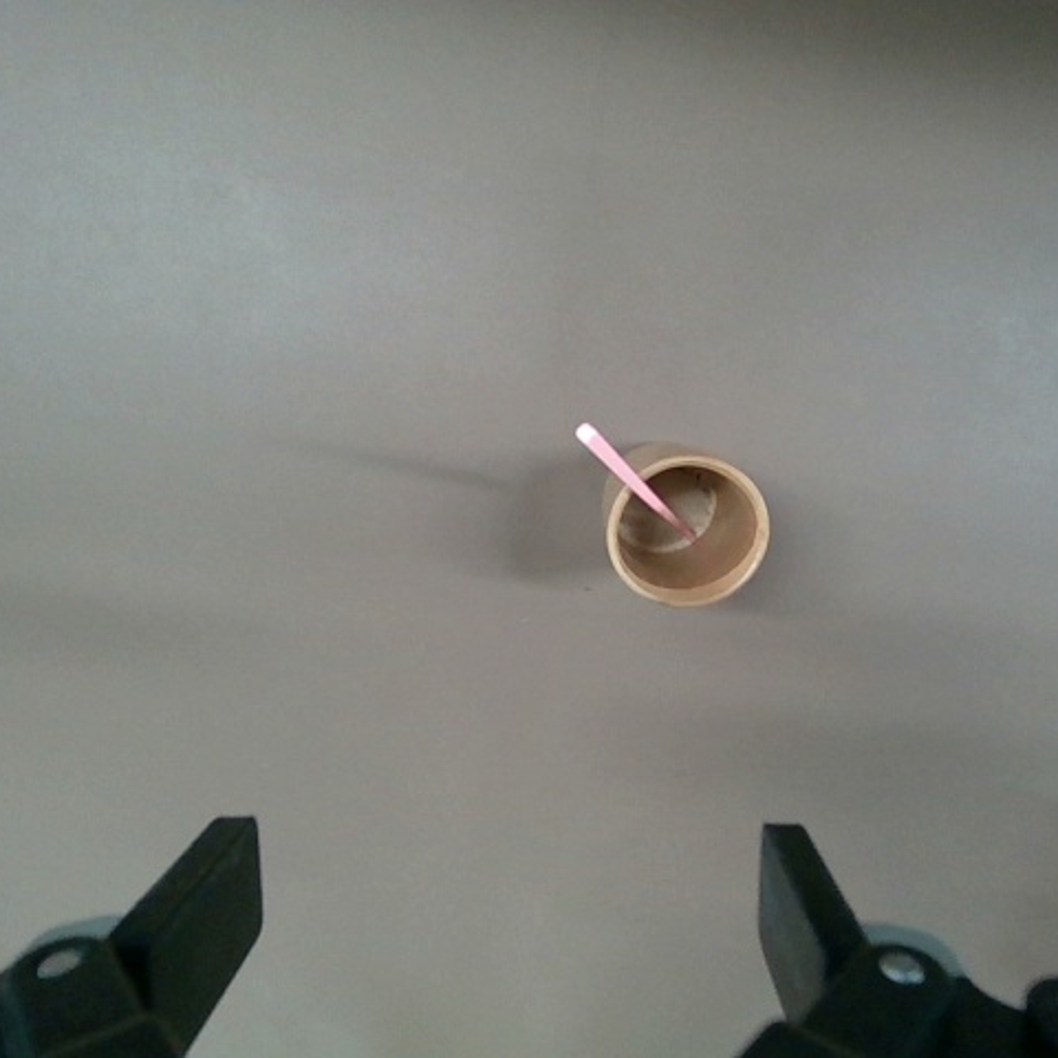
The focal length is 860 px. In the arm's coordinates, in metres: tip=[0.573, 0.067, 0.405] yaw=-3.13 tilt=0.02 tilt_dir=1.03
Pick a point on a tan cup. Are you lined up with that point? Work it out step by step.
Tan cup: at (684, 571)
Going straight down, the gripper lands at: (558, 541)
Offset right in the picture ≈ 0.075 m
Offset up in the picture ≈ -0.009 m
Picture right, in the arm's axes = (cos(yaw), sin(yaw)) = (cos(-3.13), sin(-3.13)) = (-1.000, -0.012)
Picture up, in the arm's axes = (-sin(yaw), cos(yaw)) = (0.012, -1.000)
Move = offset right · picture right + offset up · picture up = 0.075 · (-1.000, -0.012) + (-0.009) · (0.012, -1.000) = (-0.075, 0.008) m
Goal = tip + move = (0.573, 0.067) + (-0.075, 0.008) = (0.498, 0.075) m
Length of the move = √((-0.075)² + 0.008²) = 0.075 m
Lined up (within 0.02 m)? 0.075 ≥ 0.02, so no
